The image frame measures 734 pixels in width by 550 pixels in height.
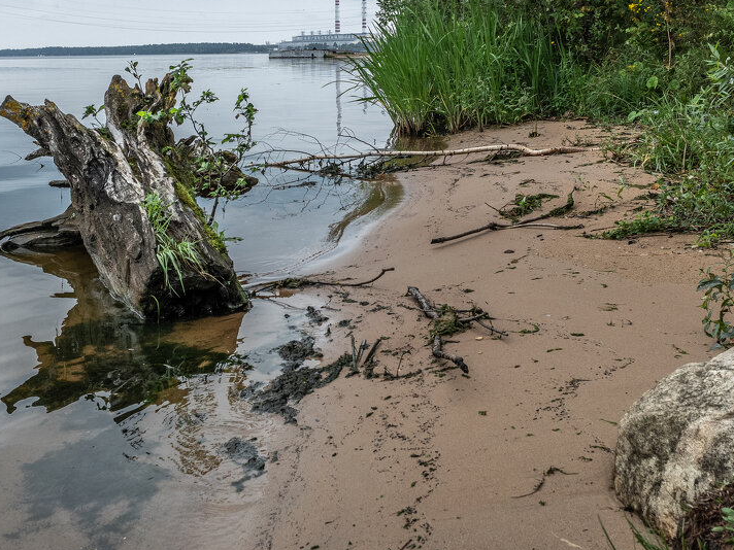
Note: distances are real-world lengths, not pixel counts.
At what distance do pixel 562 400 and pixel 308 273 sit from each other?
313cm

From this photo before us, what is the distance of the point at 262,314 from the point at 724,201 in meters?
3.13

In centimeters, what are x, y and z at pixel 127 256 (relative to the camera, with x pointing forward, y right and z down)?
(491, -167, -13)

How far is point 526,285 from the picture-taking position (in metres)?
4.29

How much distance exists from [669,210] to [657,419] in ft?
11.0

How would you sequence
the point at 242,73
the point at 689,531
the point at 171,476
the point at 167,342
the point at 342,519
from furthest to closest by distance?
the point at 242,73, the point at 167,342, the point at 171,476, the point at 342,519, the point at 689,531

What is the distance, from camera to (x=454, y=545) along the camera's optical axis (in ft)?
7.28

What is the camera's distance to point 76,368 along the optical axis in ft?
13.4

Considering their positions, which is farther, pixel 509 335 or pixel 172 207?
pixel 172 207

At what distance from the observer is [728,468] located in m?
1.88

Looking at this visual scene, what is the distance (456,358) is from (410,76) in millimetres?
8405

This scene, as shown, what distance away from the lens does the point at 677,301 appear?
3637 mm

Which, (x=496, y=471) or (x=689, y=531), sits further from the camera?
(x=496, y=471)

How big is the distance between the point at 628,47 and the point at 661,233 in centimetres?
639

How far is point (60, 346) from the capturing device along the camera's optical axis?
175 inches

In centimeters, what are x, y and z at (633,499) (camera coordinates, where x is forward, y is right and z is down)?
(216, 80, 67)

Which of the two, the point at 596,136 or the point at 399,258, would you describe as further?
the point at 596,136

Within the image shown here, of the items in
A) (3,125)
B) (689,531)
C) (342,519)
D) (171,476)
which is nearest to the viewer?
(689,531)

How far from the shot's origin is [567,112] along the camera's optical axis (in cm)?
1053

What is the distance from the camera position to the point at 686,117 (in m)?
6.02

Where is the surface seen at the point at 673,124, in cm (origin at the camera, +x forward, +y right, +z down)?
(630, 271, -134)

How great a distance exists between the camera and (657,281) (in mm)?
3960

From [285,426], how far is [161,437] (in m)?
0.57
